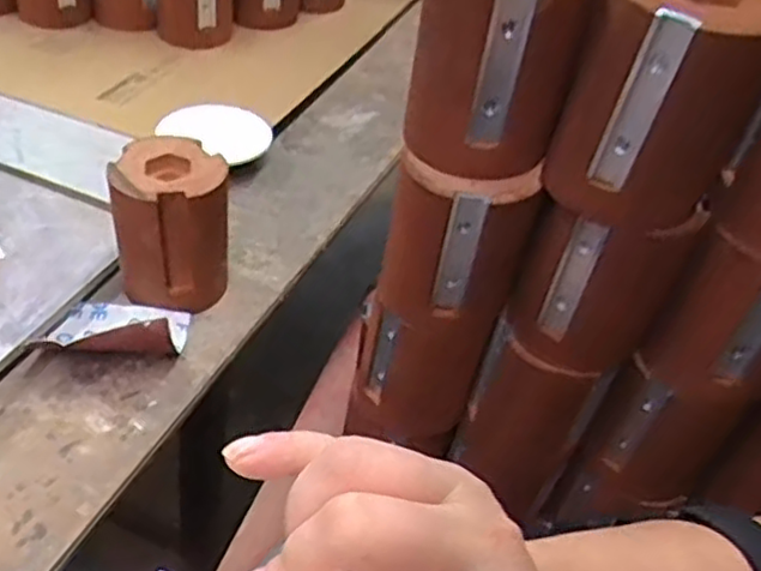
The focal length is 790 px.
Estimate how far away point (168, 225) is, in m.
0.516
